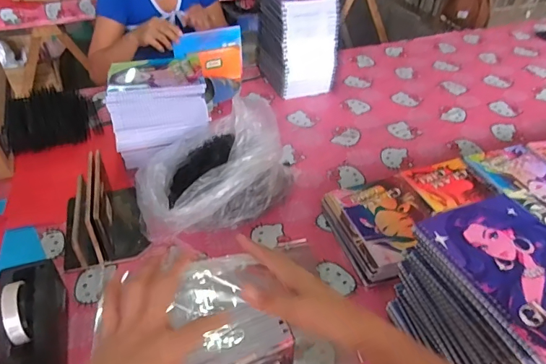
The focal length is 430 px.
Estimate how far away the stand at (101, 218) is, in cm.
79.7
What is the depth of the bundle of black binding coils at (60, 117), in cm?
108.1
